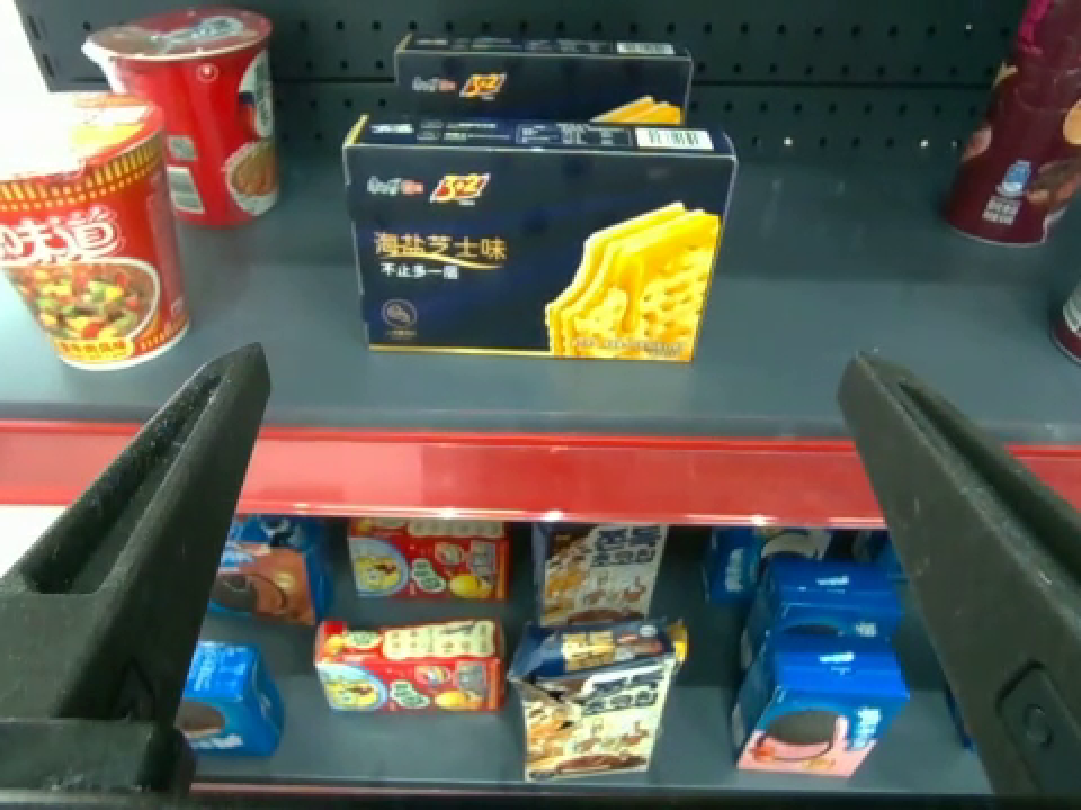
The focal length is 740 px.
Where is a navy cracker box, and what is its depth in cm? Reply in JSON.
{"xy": [537, 228], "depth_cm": 30.2}
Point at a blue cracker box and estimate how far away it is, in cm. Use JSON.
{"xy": [233, 709], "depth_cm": 55.9}
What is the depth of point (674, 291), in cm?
32.0
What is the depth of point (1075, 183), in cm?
42.0
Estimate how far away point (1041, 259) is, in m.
0.431
